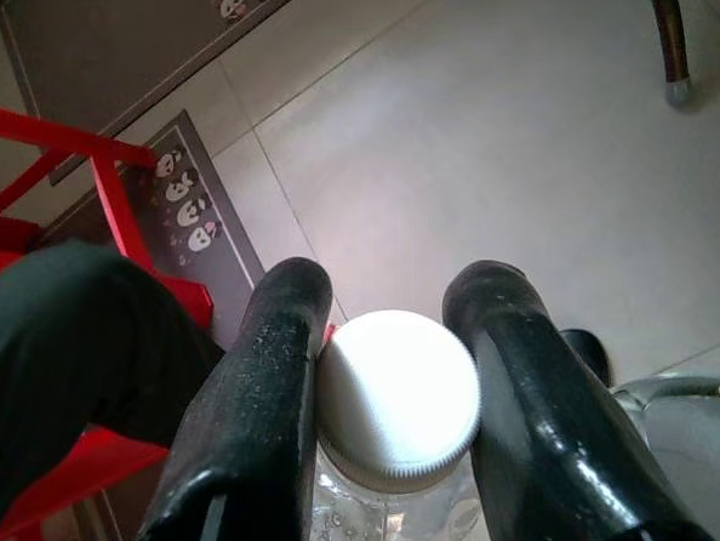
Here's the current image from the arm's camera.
Tell me the distance between the camera and the white screw cap at pixel (398, 394). In mm, please. No need to be exact. Don't use digits. Seventy-four millimetres
How far away does the tiled floor at pixel (507, 159) sit from the point where this was shot in mm? No need to be exact. Don't use digits. Six hundred fifty-five millimetres
Where along the depth axis is pixel (166, 141), counting from the camera in mm? No need to be exact. Don't use digits. Eight hundred ninety-five millimetres
Is distance camera to pixel (324, 166) smaller than 600 millimetres? No
Can you tell how far pixel (169, 188) is from the camera in mm? No need to be exact. Don't use digits. Eight hundred eighty-seven millimetres
Is pixel (38, 227) in excess of 2000 millimetres from the lens? No
pixel (222, 197) vs pixel (498, 134), which is further away Pixel (222, 197)
